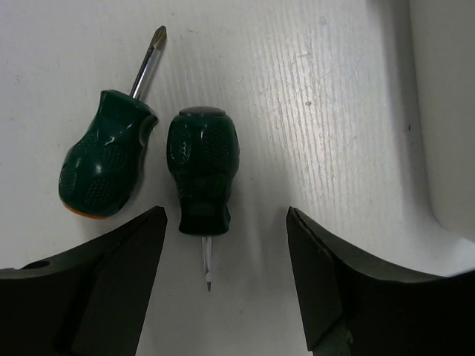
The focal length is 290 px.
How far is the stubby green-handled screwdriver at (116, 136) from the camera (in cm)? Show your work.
Real span ≈ 9.9 cm
Opposite edges: (81, 214), (165, 29)
Span in pixels = √((165 - 81)² + (214 - 29)²) = 203 px
Distance from the camera = focal length × real span / span in pixels = 290 × 9.9 / 203 = 14.1 cm
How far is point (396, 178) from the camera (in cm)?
15.5
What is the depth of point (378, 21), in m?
0.143
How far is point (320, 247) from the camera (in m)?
0.095
